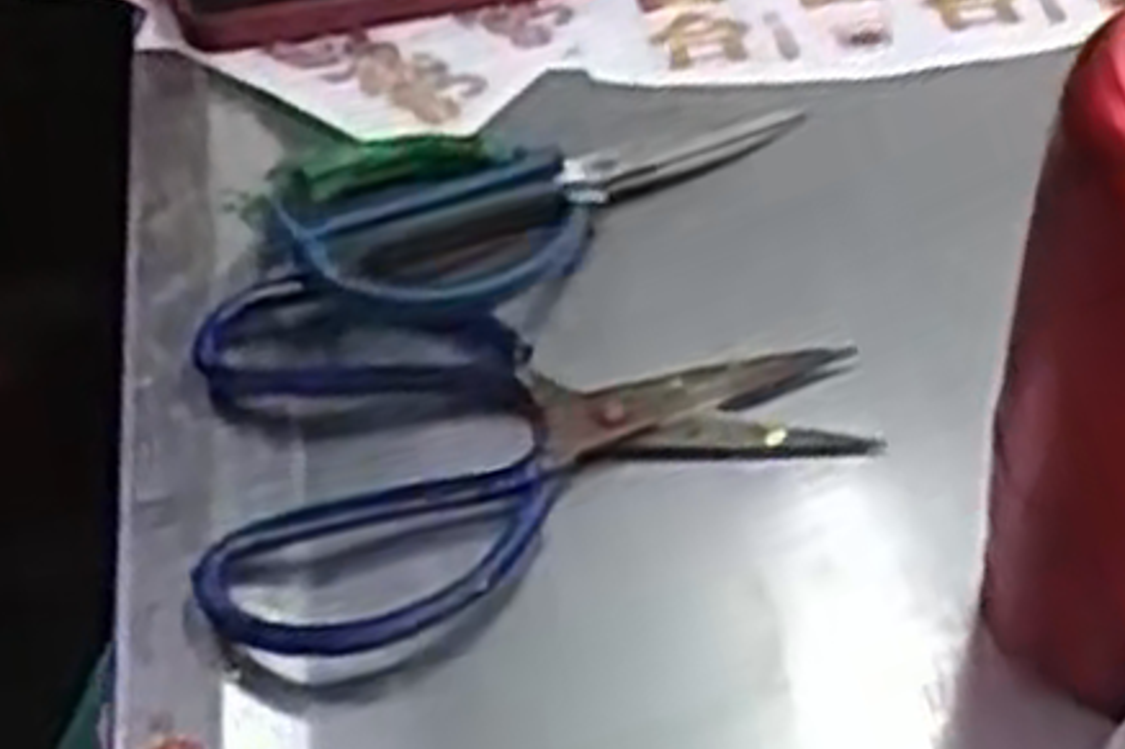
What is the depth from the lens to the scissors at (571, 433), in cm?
53.5
